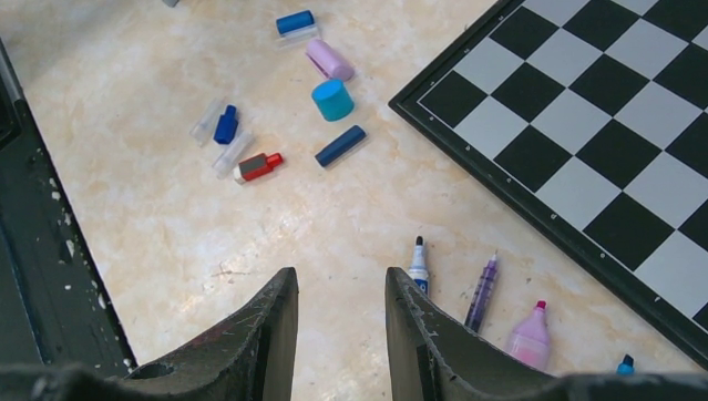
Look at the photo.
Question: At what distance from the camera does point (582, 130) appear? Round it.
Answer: 31 centimetres

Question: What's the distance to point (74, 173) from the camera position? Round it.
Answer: 45 centimetres

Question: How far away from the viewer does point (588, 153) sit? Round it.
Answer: 30 centimetres

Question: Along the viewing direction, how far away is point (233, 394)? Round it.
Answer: 6 centimetres

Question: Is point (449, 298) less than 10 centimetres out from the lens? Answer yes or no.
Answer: No

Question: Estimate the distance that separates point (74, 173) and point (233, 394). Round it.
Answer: 46 centimetres

